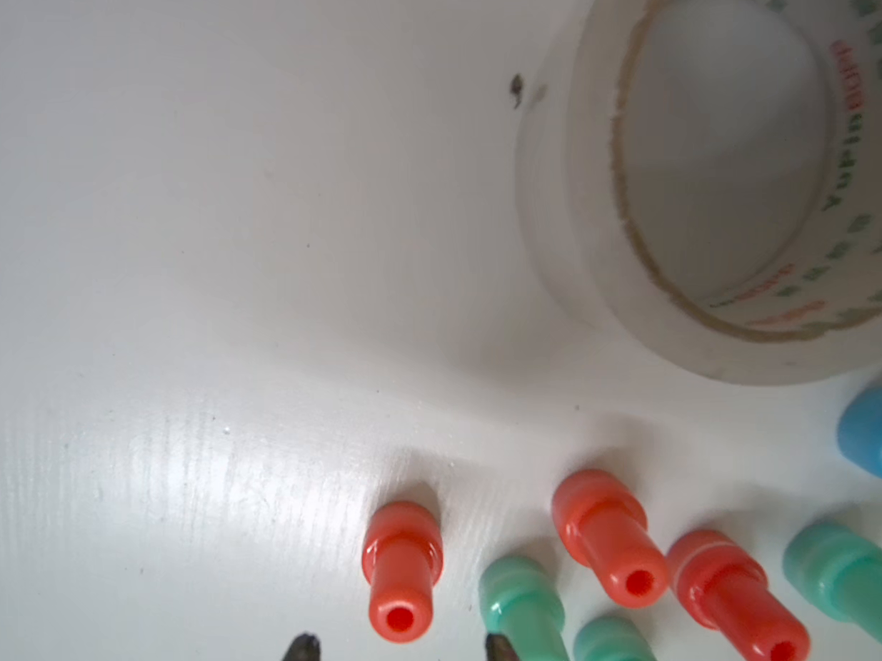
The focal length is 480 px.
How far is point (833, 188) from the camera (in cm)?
13.4
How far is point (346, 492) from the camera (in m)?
0.160
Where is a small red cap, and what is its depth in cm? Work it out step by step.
Location: (725, 596)
Endpoints: (714, 628), (766, 575)
Span in the image = sqrt((766 - 714)^2 + (628 - 575)^2) = 74 px
Physical span ≈ 2.3 cm
Distance = focal length * physical span / span in the image = 480 * 2.3 / 74 = 14.9 cm
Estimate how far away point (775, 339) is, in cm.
10.6
